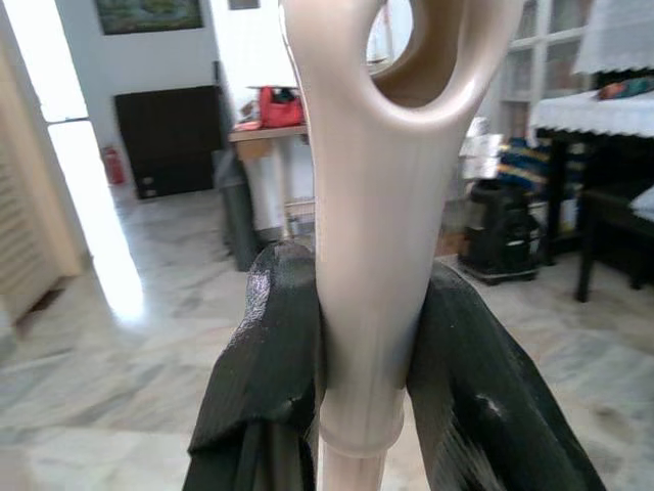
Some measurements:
Quick one: depth of the cream plastic broom handle at (359,246)? Tell me briefly. -> It's about 7 centimetres away.
Need the closer of point (361,181) and point (370,470) to the camera. Tell me briefly. -> It looks like point (361,181) is nearer.
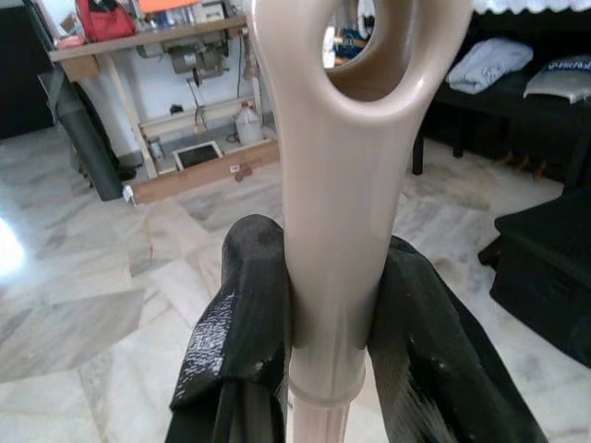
Quick one: depth of point (135,367)? Tell me briefly. -> It's about 97 centimetres away.
Need the closer of the beige plastic broom handle at (338,184) and point (429,223) to the camera. Tell me briefly. -> It looks like the beige plastic broom handle at (338,184) is nearer.
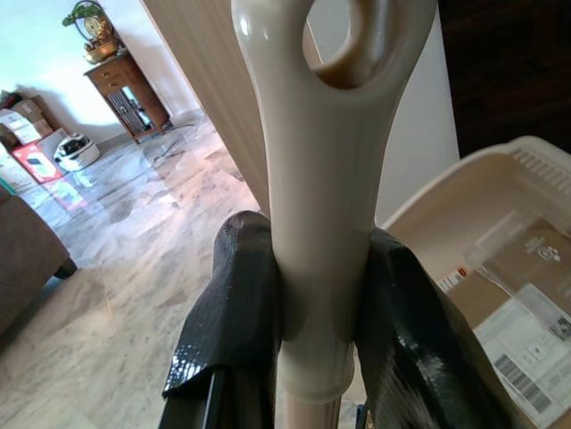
Quick one: depth of the beige handle at (326,178)? Tell me briefly. -> It's about 6 centimetres away.
Need the closer of point (513,54) and point (199,270) to the camera. Tell me briefly. -> It looks like point (513,54) is nearer.
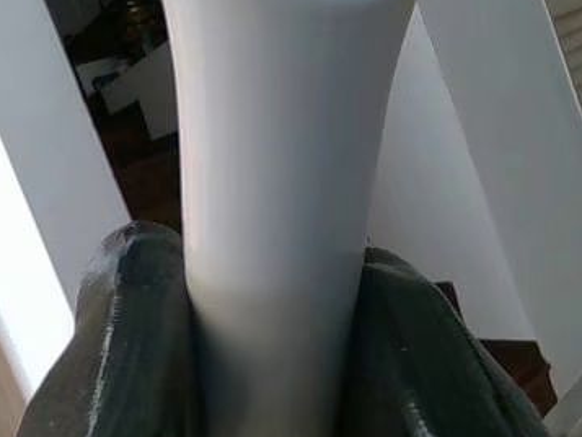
Quick one: depth of the brush handle at (295,155)? Tell me briefly. -> It's about 6 centimetres away.
